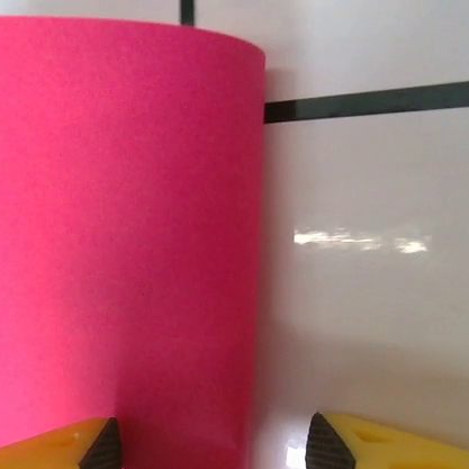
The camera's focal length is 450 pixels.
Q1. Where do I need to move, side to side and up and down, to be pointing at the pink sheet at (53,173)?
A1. Left: 3.0 centimetres; up: 5.3 centimetres.

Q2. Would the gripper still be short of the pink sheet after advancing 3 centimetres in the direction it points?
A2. No.

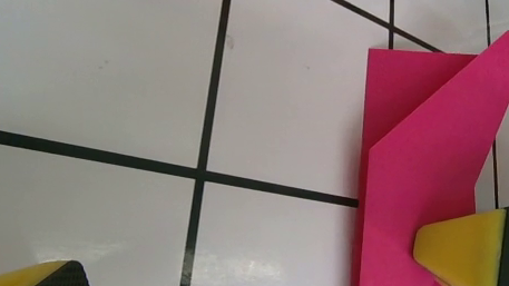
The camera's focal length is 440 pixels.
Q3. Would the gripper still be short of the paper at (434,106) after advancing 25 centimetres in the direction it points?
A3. No.

